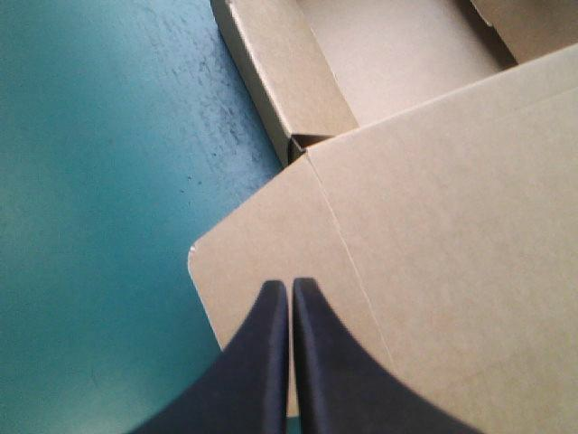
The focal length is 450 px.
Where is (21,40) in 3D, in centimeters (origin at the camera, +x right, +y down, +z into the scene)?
(-24.5, -14.4, 41.9)

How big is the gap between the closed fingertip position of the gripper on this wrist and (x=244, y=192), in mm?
259

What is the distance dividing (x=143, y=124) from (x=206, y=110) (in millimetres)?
56

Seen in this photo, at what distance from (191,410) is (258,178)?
31.8 centimetres

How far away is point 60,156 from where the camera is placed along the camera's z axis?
38.3cm

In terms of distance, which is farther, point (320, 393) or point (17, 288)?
point (17, 288)

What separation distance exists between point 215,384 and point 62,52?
0.426 meters

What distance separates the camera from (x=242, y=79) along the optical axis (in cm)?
40.6

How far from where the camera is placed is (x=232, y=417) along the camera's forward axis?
0.203 ft

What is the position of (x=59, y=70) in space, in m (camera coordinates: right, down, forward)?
(-0.205, -0.112, 0.409)

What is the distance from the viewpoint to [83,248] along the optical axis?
35.9 cm

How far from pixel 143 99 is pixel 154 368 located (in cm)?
22.6

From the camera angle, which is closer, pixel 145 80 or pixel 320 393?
pixel 320 393

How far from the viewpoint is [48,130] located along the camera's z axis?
1.282 ft

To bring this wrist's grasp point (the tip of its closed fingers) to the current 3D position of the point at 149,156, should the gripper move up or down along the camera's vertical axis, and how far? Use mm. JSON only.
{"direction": "up", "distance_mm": 64}

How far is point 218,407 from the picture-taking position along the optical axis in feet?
0.212

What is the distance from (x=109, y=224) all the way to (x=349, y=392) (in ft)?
1.097

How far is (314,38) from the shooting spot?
16.49 inches

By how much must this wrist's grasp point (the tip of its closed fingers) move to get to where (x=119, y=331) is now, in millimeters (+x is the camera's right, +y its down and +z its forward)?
(-126, 71, 219)

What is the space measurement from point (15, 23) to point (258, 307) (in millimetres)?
450

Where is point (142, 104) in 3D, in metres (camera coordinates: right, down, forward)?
(-0.127, -0.081, 0.399)

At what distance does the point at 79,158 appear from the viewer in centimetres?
38.3

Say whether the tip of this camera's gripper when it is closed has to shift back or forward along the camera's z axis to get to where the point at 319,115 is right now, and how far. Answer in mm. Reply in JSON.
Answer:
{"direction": "forward", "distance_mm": 208}

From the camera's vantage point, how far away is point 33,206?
0.369 meters
